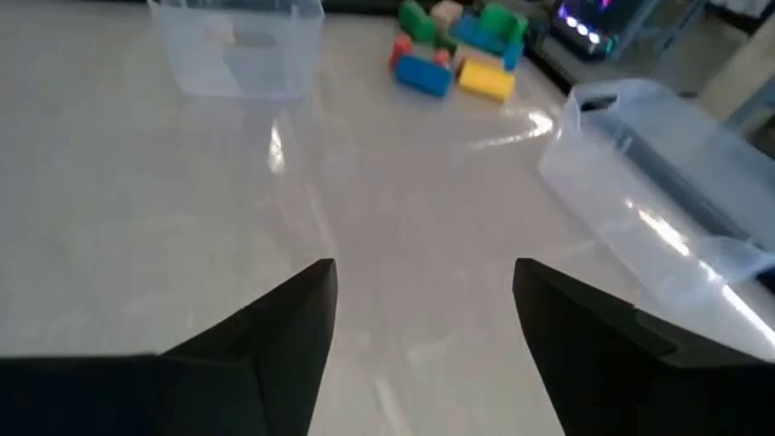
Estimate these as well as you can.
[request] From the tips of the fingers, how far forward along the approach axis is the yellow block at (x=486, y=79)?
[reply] approx. 397 mm
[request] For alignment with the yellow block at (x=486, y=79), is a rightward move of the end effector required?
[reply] yes
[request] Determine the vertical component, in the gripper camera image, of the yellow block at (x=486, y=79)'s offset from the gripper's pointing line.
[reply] 47 mm up
